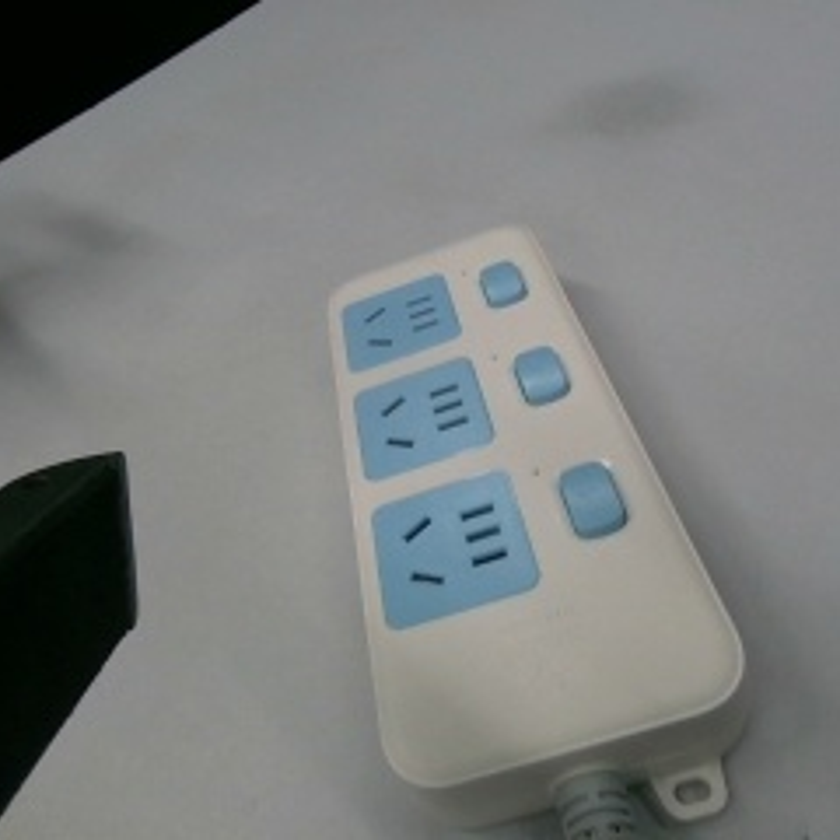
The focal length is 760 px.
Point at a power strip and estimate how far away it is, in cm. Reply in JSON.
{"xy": [558, 656], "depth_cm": 14.6}
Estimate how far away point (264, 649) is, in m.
0.203
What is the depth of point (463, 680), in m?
0.149
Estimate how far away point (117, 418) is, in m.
0.294
